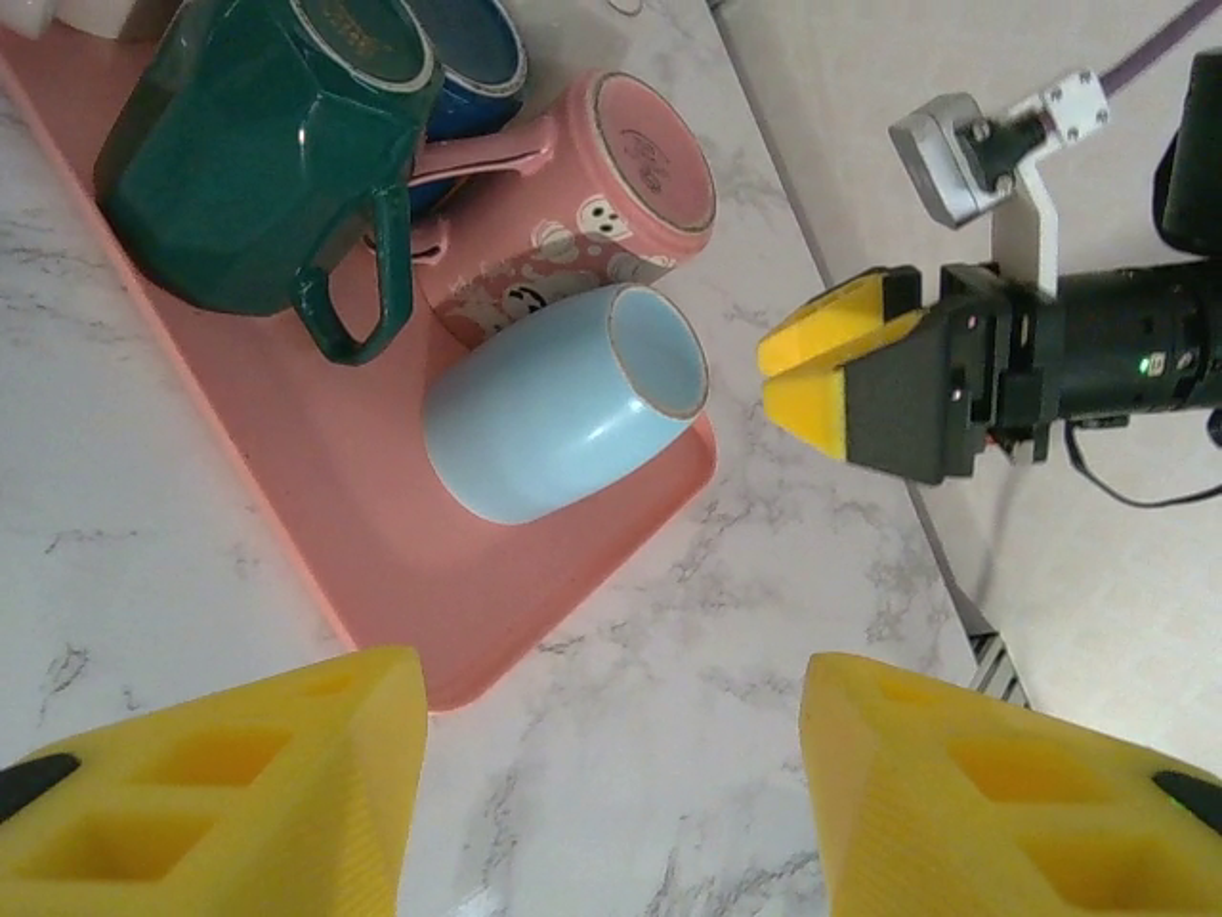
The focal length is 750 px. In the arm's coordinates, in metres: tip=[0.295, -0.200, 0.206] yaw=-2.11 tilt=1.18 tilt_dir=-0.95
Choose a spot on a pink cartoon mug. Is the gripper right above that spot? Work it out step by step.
Pink cartoon mug: pixel (600, 195)
Going straight down, the gripper lands at: (158, 773)
Gap right in the image ≈ 0.063 m
Gap up in the image ≈ 0.195 m
Image right, in the arm's axes = (cos(yaw), sin(yaw)) = (cos(-2.11), sin(-2.11)) = (-0.513, -0.858)
Image up, in the arm's axes = (-sin(yaw), cos(yaw)) = (0.858, -0.513)
Move = gap right × image right + gap up × image up = 0.063 × (-0.513, -0.858) + 0.195 × (0.858, -0.513) = (0.135, -0.154) m
Goal = tip + move = (0.295, -0.200) + (0.135, -0.154) = (0.430, -0.354) m
Length of the move = √(0.135² + (-0.154)²) = 0.205 m
Lined up (within 0.02 m)? 0.205 ≥ 0.02, so no
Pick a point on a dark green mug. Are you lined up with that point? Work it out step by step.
Dark green mug: pixel (264, 138)
Going straight down, the gripper lands at: (158, 773)
Gap right in the image ≈ -0.041 m, after correcting for the viewing angle (in raw pixels, the point is right of the landing spot)
Gap up in the image ≈ 0.161 m
Image right, in the arm's axes = (cos(yaw), sin(yaw)) = (cos(-2.11), sin(-2.11)) = (-0.513, -0.858)
Image up, in the arm's axes = (-sin(yaw), cos(yaw)) = (0.858, -0.513)
Move = gap right × image right + gap up × image up = -0.041 × (-0.513, -0.858) + 0.161 × (0.858, -0.513) = (0.159, -0.047) m
Goal = tip + move = (0.295, -0.200) + (0.159, -0.047) = (0.454, -0.247) m
Length of the move = √(0.159² + (-0.047)²) = 0.166 m
Lined up (within 0.02 m)? 0.166 ≥ 0.02, so no
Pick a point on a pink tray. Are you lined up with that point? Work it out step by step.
Pink tray: pixel (405, 568)
Going straight down, the gripper lands at: (158, 773)
Gap right in the image ≈ 0.068 m
Gap up in the image ≈ 0.081 m
Image right, in the arm's axes = (cos(yaw), sin(yaw)) = (cos(-2.11), sin(-2.11)) = (-0.513, -0.858)
Image up, in the arm's axes = (-sin(yaw), cos(yaw)) = (0.858, -0.513)
Move = gap right × image right + gap up × image up = 0.068 × (-0.513, -0.858) + 0.081 × (0.858, -0.513) = (0.035, -0.100) m
Goal = tip + move = (0.295, -0.200) + (0.035, -0.100) = (0.330, -0.300) m
Length of the move = √(0.035² + (-0.100)²) = 0.106 m
Lined up (within 0.02 m)? 0.106 ≥ 0.02, so no
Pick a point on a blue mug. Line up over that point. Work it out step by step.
Blue mug: pixel (592, 383)
Going straight down, the gripper lands at: (158, 773)
Gap right in the image ≈ 0.083 m
Gap up in the image ≈ 0.132 m
Image right, in the arm's axes = (cos(yaw), sin(yaw)) = (cos(-2.11), sin(-2.11)) = (-0.513, -0.858)
Image up, in the arm's axes = (-sin(yaw), cos(yaw)) = (0.858, -0.513)
Move = gap right × image right + gap up × image up = 0.083 × (-0.513, -0.858) + 0.132 × (0.858, -0.513) = (0.071, -0.139) m
Goal = tip + move = (0.295, -0.200) + (0.071, -0.139) = (0.366, -0.339) m
Length of the move = √(0.071² + (-0.139)²) = 0.156 m
Lined up already (within 0.02 m)? 0.156 ≥ 0.02, so no
